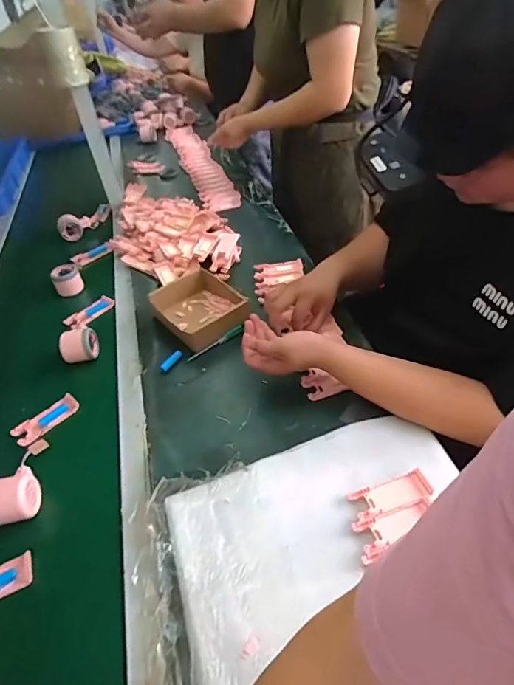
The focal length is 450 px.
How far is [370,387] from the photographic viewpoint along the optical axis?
0.657 meters

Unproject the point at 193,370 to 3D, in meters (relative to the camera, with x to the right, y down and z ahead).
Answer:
(-0.112, 0.050, 0.790)

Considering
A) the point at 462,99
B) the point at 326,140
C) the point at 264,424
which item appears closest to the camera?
the point at 462,99

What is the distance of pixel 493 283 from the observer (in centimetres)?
66.5

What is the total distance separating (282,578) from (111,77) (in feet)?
8.050

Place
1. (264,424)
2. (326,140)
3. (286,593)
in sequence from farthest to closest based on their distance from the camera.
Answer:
(326,140) > (264,424) > (286,593)

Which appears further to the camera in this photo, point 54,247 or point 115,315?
point 54,247

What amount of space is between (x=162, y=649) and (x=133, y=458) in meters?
0.257

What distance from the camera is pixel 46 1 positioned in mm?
994

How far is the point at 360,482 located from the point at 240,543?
174mm

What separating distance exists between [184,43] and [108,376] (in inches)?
81.28

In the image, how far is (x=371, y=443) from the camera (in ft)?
2.048

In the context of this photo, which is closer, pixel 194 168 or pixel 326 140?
pixel 326 140

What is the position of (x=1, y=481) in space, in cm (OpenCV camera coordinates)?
(-34.2, 18.6, 59.6)

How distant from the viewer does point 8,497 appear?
23.14 inches

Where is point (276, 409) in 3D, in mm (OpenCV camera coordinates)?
(31, 108, 717)

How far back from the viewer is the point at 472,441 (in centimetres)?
62.6

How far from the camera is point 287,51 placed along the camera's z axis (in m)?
1.015

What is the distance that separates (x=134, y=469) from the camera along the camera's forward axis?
0.644 m

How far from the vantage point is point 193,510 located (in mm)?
571

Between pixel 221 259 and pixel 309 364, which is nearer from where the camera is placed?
pixel 309 364

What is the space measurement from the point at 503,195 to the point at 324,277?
1.133ft

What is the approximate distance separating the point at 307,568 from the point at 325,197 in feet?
3.037
